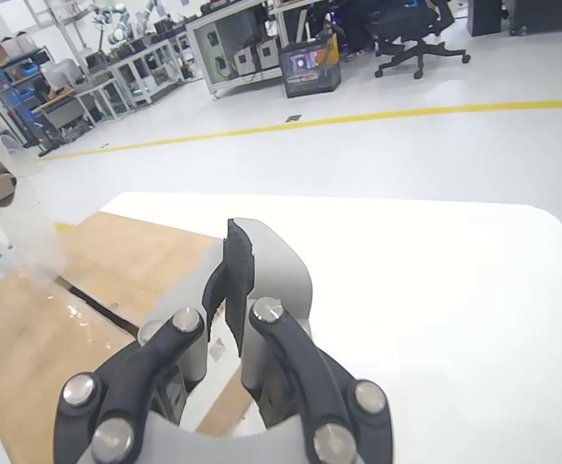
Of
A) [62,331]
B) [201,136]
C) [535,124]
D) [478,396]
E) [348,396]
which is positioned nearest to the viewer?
[348,396]

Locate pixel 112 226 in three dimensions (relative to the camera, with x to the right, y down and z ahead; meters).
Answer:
(-0.227, -0.008, 0.371)

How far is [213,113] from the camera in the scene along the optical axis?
3251mm

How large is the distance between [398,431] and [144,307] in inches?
10.24

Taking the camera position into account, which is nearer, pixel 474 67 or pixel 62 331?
pixel 62 331

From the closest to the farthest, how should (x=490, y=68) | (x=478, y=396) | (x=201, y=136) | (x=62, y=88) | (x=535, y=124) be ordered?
(x=478, y=396) → (x=535, y=124) → (x=490, y=68) → (x=201, y=136) → (x=62, y=88)

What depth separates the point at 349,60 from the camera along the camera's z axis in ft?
10.67

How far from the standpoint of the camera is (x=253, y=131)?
100.36 inches

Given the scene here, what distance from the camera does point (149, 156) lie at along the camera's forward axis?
2.84m

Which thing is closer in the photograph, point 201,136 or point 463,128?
point 463,128

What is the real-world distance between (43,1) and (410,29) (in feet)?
19.39

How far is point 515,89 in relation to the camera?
1979 mm

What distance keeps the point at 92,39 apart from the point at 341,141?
211.84 inches

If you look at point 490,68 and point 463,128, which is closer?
point 463,128

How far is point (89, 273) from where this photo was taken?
297 millimetres

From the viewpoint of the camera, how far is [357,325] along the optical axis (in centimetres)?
36.8

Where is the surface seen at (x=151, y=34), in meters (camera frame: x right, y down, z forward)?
(-2.121, -3.288, 4.601)

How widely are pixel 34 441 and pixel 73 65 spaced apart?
6.27 meters

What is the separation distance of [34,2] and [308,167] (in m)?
6.12

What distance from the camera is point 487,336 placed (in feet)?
1.07

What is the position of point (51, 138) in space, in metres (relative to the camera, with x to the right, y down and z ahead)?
(-3.892, -1.616, 4.455)

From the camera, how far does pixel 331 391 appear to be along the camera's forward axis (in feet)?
0.22

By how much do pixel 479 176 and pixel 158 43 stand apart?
197.49 inches
